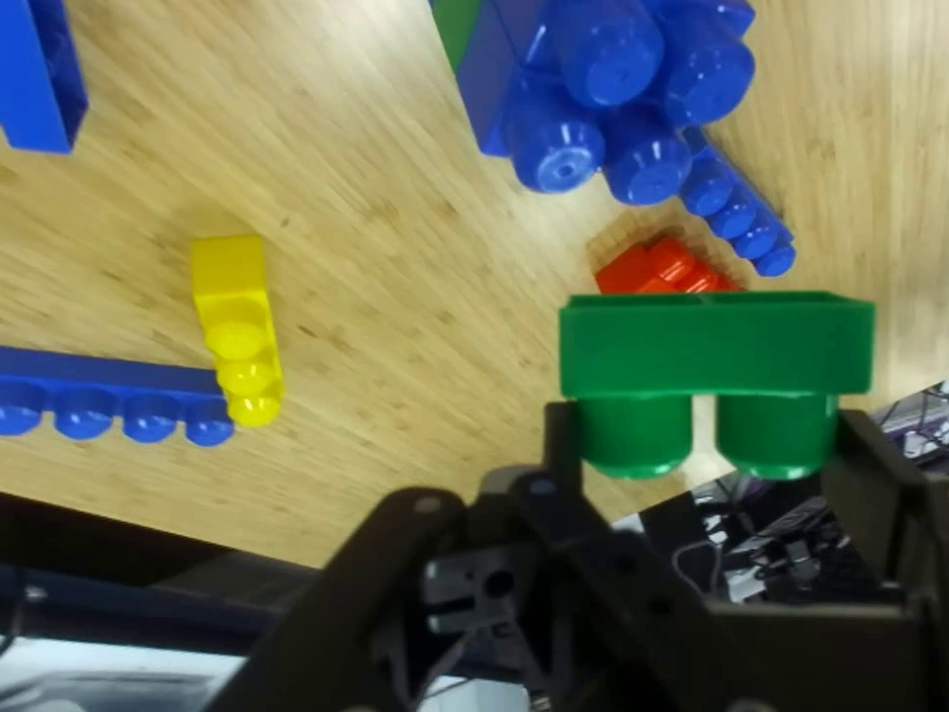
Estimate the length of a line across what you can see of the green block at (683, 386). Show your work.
Actual size ≈ 6.1 cm
Edge pixels: (561, 386), (869, 386)
Size in pixels = 869 - 561 = 308 px
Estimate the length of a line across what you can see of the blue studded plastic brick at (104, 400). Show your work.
Actual size ≈ 4.2 cm
Edge pixels: (101, 434), (109, 359)
Size in pixels = √((109 - 101)² + (434 - 359)²) = 75 px
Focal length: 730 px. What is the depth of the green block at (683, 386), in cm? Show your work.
Depth = focal length × actual size / size in pixels = 730 × 6.1 / 308 = 14.5 cm
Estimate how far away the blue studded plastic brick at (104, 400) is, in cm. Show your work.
Depth = focal length × actual size / size in pixels = 730 × 4.2 / 75 = 40.9 cm
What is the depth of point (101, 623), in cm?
67.2
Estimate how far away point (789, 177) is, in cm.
44.9
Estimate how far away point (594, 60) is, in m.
0.18
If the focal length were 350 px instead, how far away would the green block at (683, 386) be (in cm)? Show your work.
Depth = focal length × actual size / size in pixels = 350 × 6.1 / 308 = 6.9 cm
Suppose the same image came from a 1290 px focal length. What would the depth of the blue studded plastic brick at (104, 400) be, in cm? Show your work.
Depth = focal length × actual size / size in pixels = 1290 × 4.2 / 75 = 72.2 cm
